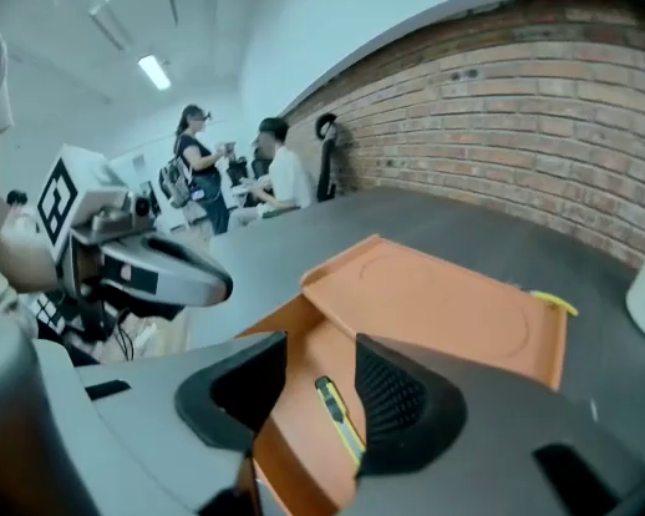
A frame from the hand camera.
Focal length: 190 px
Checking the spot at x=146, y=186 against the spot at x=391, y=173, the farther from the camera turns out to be the spot at x=146, y=186.
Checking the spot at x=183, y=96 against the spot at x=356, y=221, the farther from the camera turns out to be the spot at x=183, y=96.
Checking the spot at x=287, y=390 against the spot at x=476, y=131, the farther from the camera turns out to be the spot at x=476, y=131.
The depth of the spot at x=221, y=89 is two thousand five hundred forty-one millimetres.
